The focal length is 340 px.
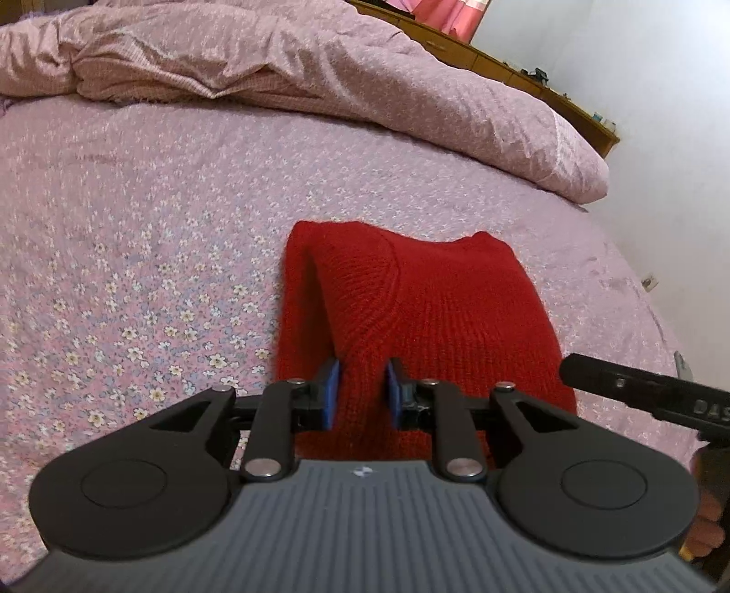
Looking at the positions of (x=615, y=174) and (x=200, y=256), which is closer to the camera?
(x=200, y=256)

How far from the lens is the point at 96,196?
279 mm

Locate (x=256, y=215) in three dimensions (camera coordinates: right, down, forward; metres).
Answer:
(-0.119, -0.076, 0.349)

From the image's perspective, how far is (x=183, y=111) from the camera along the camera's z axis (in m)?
0.472

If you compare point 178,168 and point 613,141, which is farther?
point 613,141

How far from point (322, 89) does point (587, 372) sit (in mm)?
608

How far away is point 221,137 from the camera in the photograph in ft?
1.468

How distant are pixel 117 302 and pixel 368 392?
8.28 inches

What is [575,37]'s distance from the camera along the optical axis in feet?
6.037

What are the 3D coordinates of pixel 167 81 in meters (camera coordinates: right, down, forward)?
(-0.348, -0.358, 0.441)

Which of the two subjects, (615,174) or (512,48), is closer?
(615,174)

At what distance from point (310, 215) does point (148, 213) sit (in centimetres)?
18.2

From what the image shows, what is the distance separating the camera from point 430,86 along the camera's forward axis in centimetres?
60.2

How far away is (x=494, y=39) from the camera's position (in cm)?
222.9

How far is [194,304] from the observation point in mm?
246

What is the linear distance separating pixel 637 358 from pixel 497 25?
2990 millimetres

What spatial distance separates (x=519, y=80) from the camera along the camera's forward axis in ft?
6.617

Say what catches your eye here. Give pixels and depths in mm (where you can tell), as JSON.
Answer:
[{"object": "bed", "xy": [137, 219], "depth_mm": 278}, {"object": "red sweater", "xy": [438, 310]}]
